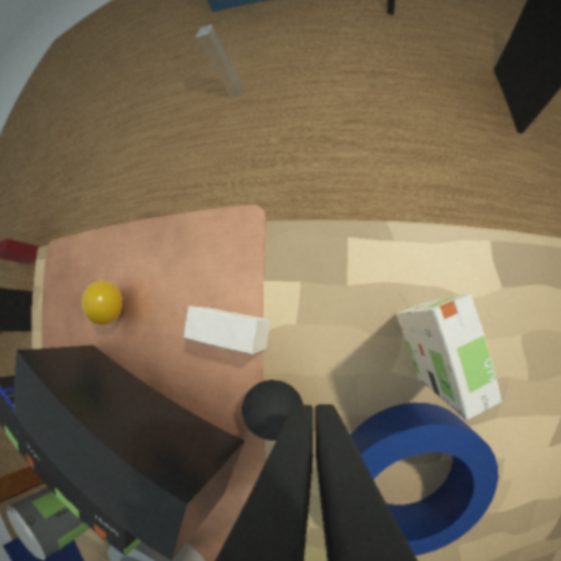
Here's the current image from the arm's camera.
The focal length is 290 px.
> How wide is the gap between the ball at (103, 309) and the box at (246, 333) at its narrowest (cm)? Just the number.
8.6
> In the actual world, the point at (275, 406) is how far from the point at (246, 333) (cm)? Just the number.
4.8
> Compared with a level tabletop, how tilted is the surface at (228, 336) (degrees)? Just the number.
0
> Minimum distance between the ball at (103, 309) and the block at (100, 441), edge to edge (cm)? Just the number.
3.3
